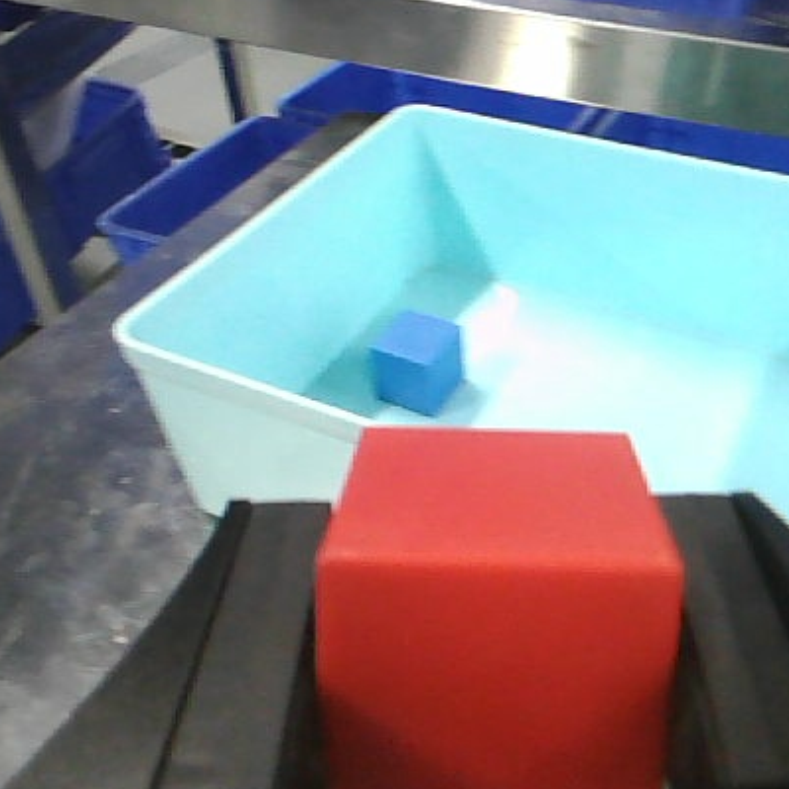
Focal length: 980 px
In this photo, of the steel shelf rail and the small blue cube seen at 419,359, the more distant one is the steel shelf rail.
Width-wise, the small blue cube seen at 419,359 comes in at 5 centimetres.
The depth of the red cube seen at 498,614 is 9 centimetres.
